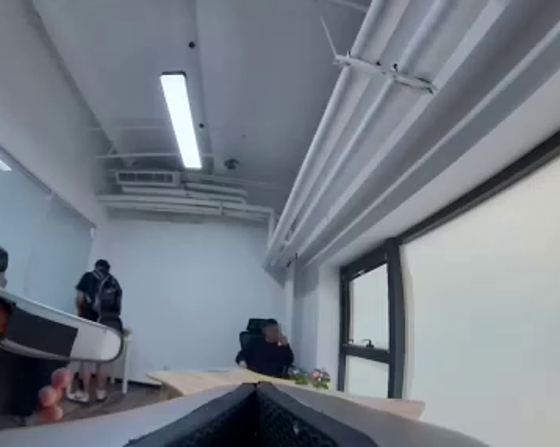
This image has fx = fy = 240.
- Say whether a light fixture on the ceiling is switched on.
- Yes, a long ceiling light is glowing.
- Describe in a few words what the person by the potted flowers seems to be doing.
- sitting at a desk
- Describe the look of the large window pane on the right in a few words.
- plain, pale and frosted-looking
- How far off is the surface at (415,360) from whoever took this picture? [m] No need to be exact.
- 1.3 metres.
